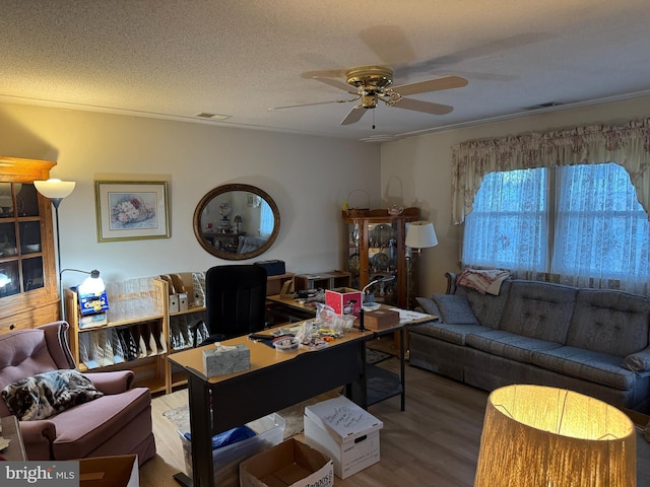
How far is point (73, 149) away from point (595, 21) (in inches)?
143

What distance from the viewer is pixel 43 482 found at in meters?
1.18

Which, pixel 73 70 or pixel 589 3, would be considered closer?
pixel 589 3

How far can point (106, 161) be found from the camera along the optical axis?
3.72 m

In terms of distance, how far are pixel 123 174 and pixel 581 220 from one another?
4.06 m

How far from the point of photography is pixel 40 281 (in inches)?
128

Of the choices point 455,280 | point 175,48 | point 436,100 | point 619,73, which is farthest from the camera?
point 455,280

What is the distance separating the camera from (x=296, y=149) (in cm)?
493

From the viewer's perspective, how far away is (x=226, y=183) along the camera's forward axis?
443 cm

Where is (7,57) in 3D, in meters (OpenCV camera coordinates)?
(-1.67, -0.98, 2.31)

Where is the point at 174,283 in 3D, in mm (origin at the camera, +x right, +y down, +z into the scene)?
(-1379, 367, 4012)

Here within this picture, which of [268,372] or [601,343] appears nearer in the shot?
[268,372]

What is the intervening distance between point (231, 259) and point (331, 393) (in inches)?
65.6

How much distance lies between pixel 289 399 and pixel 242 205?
7.65ft

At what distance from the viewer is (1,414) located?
2.38 metres

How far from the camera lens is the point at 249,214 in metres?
4.57

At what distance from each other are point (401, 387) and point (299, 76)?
2446mm

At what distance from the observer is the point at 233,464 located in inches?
98.5

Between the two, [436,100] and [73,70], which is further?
[436,100]

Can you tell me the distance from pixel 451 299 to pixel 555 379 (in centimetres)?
125

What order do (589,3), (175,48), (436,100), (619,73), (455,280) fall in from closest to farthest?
1. (589,3)
2. (175,48)
3. (619,73)
4. (436,100)
5. (455,280)

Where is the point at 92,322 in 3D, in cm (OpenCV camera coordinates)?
(-182, 62, 343)

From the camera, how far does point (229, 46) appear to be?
2232 millimetres
